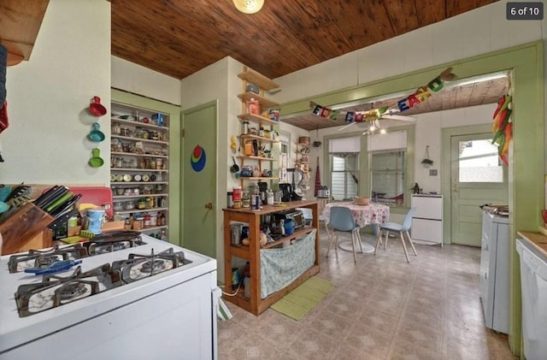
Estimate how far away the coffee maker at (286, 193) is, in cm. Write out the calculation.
Opposite edges: (285, 182), (285, 202)
Actual size parallel to the image plane ≈ 24.6 cm
Size in the image = 202 − 182 = 20 px
Focal length ≈ 230 px
Depth = focal length × actual size ÷ size in the image = 230 × 24.6 ÷ 20 = 282.9 cm
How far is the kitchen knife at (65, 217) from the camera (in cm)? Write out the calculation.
Opposite edges: (48, 228), (78, 210)
Actual size parallel to the image plane ≈ 19.0 cm
Size in the image = √((78 − 48)² + (228 − 210)²) = 35 px
Depth = focal length × actual size ÷ size in the image = 230 × 19.0 ÷ 35 = 124.9 cm
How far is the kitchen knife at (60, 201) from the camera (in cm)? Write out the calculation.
Opposite edges: (45, 210), (73, 192)
Actual size parallel to the image plane ≈ 17.9 cm
Size in the image = √((73 − 45)² + (210 − 192)²) = 33 px
Depth = focal length × actual size ÷ size in the image = 230 × 17.9 ÷ 33 = 124.8 cm
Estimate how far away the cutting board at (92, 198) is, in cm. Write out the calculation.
Opposite edges: (69, 188), (111, 188)
Actual size parallel to the image plane ≈ 29.1 cm
Size in the image = 111 − 69 = 42 px
Depth = focal length × actual size ÷ size in the image = 230 × 29.1 ÷ 42 = 159.4 cm
